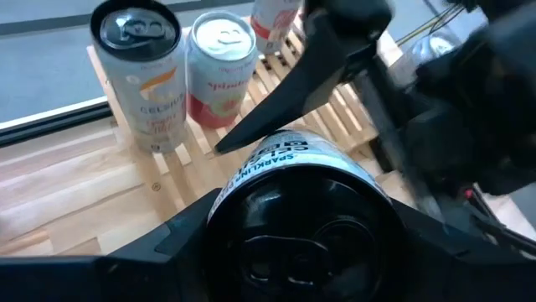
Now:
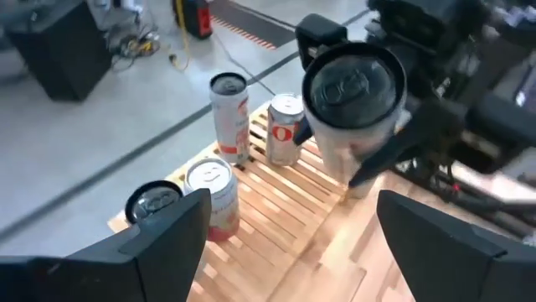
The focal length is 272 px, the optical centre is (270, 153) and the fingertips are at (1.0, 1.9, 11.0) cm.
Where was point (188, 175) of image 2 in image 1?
[199, 25]
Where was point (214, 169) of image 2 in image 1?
[236, 32]
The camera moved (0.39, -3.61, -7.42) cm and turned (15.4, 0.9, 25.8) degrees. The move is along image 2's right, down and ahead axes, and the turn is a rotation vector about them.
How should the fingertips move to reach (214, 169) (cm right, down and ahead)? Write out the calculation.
Same point in image 1: (236, 32)
Lens distortion: small
Corrected for the turn = (236, 32) rotated by (-15.4, -0.9, -25.8) degrees = (204, 135)
Parallax in y = 135 - 169 = -34 px
Pixels from centre = 135 - 153 = -18 px
Depth = (focal length * move down - pixels from centre * move ahead) / parallax = (272 * (-3.61) - (-18) * (-7.42)) / (-34) = (-981.92 - 133.56) / (-34) = -1115.48 / (-34) = 32.8 cm
Right of the camera = (x - centre x) * depth / focal length = (214 - 270) * 32.8 / 272 = -6.8 cm
Down from the camera = (y - centre y) * depth / focal length = (169 - 153) * 32.8 / 272 = 1.9 cm
Offset = (right, down, depth) - fingertips = (-6.8, 1.9, 32.8) - (1.0, 1.9, 11.0) = (-7.8, 0.0, 21.8) cm
Would closing now pinch that exact spot? no
